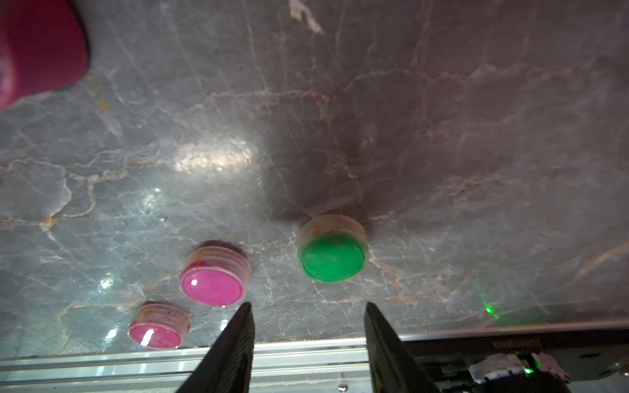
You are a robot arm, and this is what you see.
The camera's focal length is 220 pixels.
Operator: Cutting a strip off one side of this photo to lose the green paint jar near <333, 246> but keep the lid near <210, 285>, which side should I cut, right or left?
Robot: Right
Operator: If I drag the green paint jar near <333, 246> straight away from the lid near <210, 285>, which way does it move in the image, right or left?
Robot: Right
